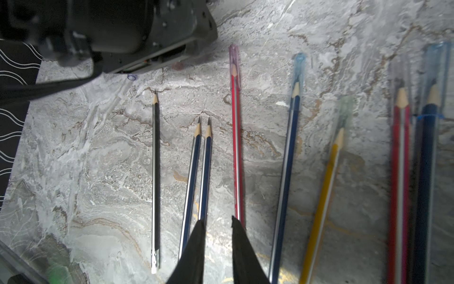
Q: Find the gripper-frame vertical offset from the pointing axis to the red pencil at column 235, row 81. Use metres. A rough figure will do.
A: up 0.07
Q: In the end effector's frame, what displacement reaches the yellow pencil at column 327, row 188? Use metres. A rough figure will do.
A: right 0.08, up 0.01 and forward 0.03
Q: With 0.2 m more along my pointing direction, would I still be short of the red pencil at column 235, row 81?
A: no
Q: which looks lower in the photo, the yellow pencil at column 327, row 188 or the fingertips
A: the fingertips
